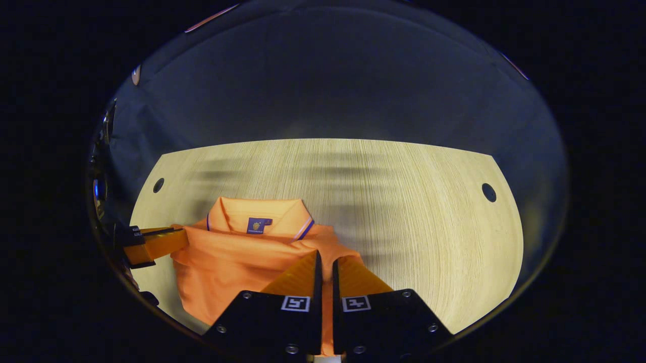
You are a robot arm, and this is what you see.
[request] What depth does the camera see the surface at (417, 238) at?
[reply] 19.8 centimetres
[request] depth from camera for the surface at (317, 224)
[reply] 22.4 centimetres
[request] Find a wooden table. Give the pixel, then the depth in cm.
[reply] (414, 211), 22.5 centimetres
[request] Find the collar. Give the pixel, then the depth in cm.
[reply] (260, 214), 22.8 centimetres
